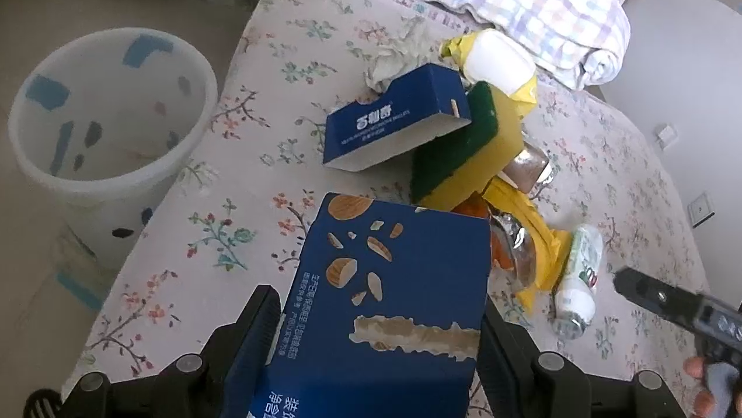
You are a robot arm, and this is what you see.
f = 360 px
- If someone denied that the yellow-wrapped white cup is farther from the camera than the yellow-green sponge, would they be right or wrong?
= wrong
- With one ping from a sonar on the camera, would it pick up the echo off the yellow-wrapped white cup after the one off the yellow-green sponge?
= yes
